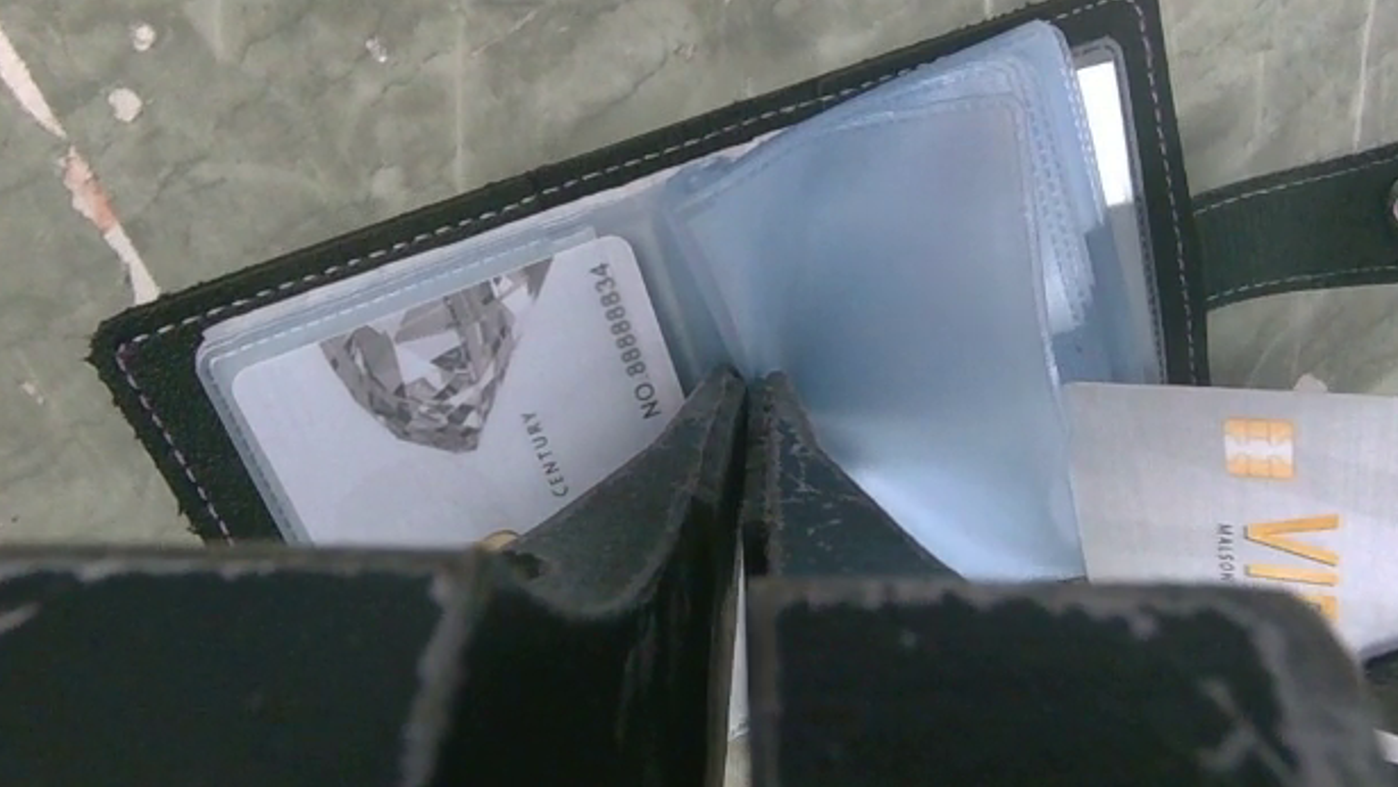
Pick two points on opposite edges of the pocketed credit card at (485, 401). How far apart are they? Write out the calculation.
Actual size: about 6.0 cm
Edges: (246, 458), (669, 358)
Apparent size = sqrt((669 - 246)^2 + (458 - 358)^2) = 435 px
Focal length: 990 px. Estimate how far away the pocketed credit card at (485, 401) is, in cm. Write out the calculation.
Depth = focal length * actual size / apparent size = 990 * 6.0 / 435 = 13.7 cm
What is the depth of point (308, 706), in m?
0.031
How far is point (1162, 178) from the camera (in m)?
0.166
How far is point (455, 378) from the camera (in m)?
0.140
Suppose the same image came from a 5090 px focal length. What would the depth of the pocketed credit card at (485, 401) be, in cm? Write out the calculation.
Depth = focal length * actual size / apparent size = 5090 * 6.0 / 435 = 70.2 cm
